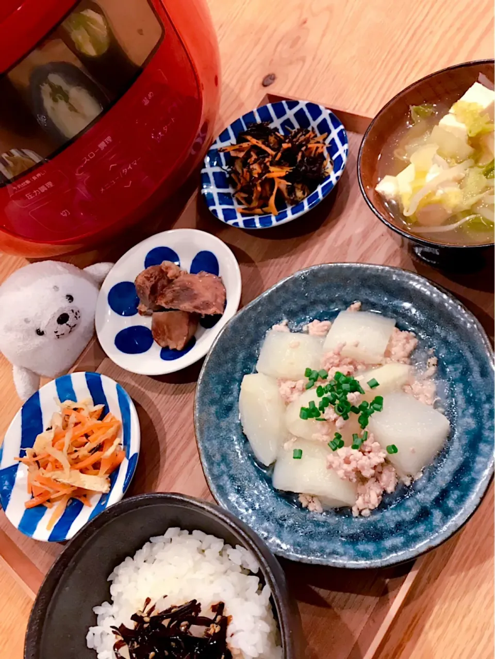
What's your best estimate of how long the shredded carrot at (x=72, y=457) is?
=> It measures roughly 85 mm.
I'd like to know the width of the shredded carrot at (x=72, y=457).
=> Probably around 58 mm.
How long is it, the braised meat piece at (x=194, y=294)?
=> Approximately 48 mm.
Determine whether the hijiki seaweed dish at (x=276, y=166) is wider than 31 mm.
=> yes
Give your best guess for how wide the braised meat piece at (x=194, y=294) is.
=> 26 mm, roughly.
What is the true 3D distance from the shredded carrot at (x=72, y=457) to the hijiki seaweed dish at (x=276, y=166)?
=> I get 252 mm.
